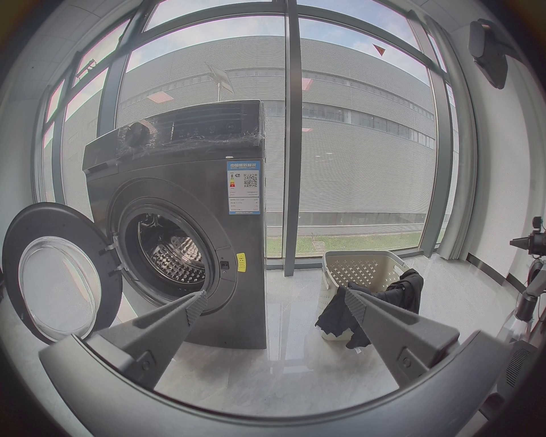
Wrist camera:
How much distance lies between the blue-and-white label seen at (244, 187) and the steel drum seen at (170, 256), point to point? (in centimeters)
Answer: Around 40.0 centimeters
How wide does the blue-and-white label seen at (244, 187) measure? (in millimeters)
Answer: Around 66 millimeters
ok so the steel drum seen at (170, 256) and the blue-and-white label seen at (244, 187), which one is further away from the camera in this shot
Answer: The steel drum
